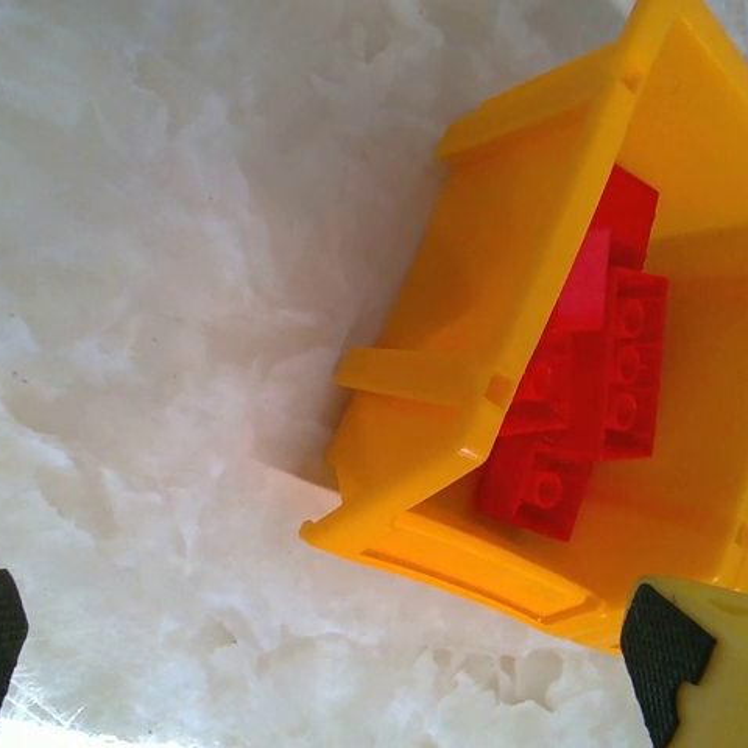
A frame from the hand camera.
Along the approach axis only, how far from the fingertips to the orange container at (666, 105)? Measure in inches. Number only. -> 5.5
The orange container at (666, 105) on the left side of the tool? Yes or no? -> No.
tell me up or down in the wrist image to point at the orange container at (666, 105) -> up
